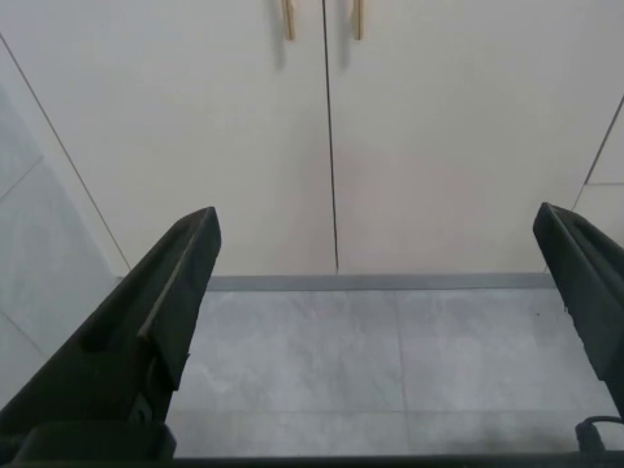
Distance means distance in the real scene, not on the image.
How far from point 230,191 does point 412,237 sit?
0.34m

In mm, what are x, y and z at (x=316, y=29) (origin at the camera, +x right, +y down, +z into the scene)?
(7, -257, 532)

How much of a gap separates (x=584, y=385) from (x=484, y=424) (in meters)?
0.22

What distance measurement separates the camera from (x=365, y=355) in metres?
0.86

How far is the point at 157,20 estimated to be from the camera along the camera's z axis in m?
0.54

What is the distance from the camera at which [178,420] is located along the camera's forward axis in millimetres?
811

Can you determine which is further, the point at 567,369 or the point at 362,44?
the point at 567,369

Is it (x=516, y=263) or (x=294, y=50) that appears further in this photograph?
(x=516, y=263)

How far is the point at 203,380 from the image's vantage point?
865 millimetres

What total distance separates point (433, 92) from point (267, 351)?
0.60 m

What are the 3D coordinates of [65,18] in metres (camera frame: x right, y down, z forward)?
(-0.301, -0.264, 0.544)

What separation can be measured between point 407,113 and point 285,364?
54.8cm

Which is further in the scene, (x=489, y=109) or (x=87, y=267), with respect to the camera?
(x=87, y=267)

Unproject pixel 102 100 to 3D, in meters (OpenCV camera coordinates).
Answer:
(-0.293, -0.188, 0.621)

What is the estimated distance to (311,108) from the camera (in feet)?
2.00

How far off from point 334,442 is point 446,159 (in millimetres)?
529

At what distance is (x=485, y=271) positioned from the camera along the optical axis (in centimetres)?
84.4

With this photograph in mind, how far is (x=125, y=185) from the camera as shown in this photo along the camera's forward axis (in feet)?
2.39

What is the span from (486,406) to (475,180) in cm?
42.3

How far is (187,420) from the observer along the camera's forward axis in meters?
0.81

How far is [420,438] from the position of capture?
73.3 cm
